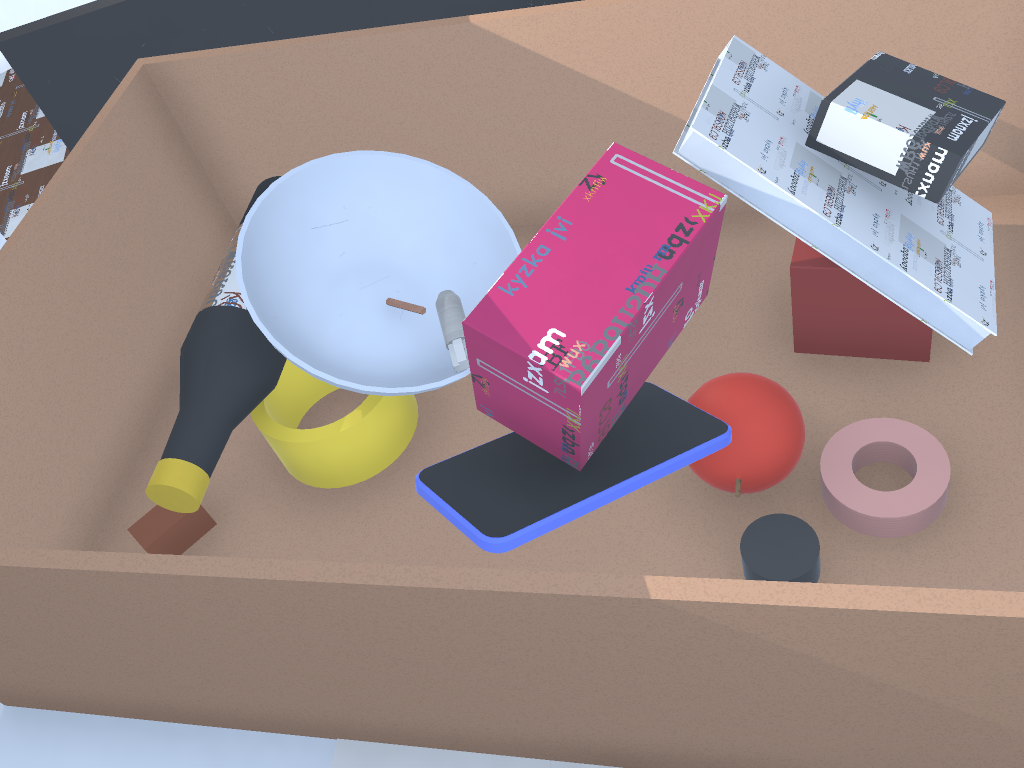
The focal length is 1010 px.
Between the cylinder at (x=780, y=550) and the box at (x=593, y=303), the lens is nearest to the box.
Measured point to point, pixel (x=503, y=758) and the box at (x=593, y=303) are 23 cm apart.
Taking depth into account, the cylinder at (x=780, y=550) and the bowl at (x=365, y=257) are 30 cm apart.
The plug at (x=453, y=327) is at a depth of 55 cm.
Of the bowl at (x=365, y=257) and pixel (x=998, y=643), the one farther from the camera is the bowl at (x=365, y=257).
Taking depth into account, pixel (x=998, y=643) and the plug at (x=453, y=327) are 31 cm apart.
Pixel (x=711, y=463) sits 52 cm from the camera.
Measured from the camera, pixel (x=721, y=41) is 61 cm away.
